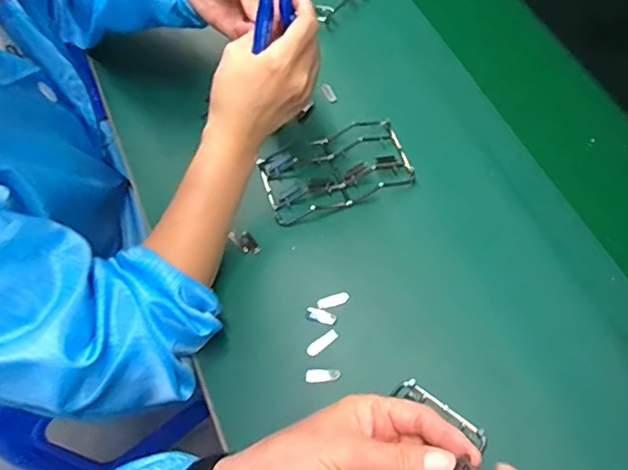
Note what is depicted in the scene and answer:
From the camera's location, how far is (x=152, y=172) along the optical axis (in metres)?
0.697

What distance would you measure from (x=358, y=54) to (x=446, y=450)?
50.0 centimetres

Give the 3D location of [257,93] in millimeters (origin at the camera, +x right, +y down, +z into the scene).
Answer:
(-41, -114, 453)

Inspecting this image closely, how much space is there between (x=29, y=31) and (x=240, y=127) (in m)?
0.206

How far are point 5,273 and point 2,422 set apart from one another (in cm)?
55.1

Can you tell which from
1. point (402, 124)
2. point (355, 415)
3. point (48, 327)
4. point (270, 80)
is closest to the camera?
point (355, 415)

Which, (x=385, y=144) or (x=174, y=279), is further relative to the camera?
(x=385, y=144)

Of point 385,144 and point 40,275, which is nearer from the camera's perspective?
point 40,275

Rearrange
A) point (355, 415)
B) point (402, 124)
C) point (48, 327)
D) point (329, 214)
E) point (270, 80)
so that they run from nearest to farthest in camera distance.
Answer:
1. point (355, 415)
2. point (48, 327)
3. point (270, 80)
4. point (329, 214)
5. point (402, 124)

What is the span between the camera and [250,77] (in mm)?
456

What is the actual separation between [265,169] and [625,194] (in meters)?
0.397

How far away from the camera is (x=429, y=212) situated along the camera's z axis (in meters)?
0.631

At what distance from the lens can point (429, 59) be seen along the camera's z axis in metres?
0.620

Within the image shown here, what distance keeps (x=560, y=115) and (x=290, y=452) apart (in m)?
0.543

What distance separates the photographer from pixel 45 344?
0.397 meters

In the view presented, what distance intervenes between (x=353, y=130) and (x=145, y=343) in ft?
0.974

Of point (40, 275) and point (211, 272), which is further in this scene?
point (211, 272)

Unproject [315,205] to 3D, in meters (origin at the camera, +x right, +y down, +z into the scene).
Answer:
(0.006, -0.028, 0.534)

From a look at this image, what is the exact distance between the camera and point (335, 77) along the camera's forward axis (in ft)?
2.052

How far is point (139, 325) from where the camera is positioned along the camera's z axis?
436 millimetres

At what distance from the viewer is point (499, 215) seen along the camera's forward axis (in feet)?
2.000

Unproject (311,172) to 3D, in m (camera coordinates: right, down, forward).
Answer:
(0.002, -0.064, 0.563)

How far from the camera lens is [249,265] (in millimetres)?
521
